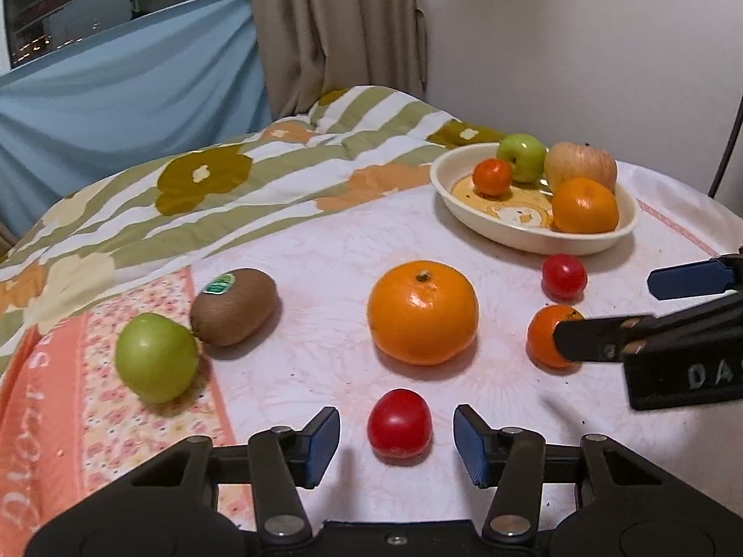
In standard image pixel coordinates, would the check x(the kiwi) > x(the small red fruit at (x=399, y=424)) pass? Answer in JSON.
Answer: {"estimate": "no"}
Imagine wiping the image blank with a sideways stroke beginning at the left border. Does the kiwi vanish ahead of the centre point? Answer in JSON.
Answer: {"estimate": "yes"}
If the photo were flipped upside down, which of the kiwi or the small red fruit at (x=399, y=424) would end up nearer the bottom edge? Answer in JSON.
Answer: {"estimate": "the kiwi"}
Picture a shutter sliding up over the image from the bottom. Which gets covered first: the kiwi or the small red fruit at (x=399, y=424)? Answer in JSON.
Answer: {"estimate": "the small red fruit"}
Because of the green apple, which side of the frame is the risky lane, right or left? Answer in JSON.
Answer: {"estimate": "left"}
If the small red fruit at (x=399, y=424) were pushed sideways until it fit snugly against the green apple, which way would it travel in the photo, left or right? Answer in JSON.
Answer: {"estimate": "left"}
